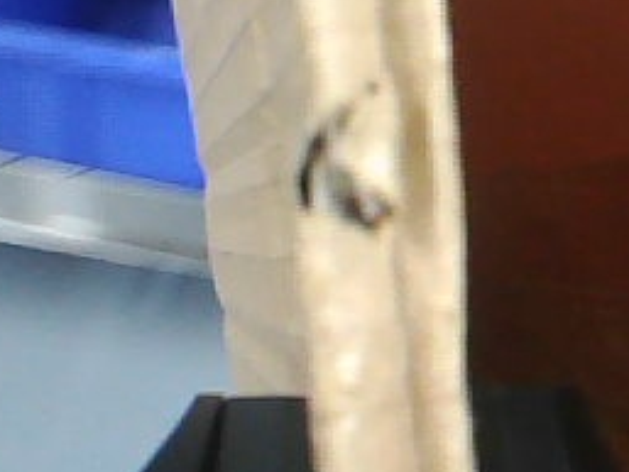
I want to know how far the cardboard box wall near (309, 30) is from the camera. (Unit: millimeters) 79 millimeters
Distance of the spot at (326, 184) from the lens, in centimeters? 7.9 centimeters
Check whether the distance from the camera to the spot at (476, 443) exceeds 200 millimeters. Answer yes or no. no
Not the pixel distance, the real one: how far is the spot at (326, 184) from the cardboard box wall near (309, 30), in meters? 0.010 meters
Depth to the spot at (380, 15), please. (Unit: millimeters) 79 millimeters
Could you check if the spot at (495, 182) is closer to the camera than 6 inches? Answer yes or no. no
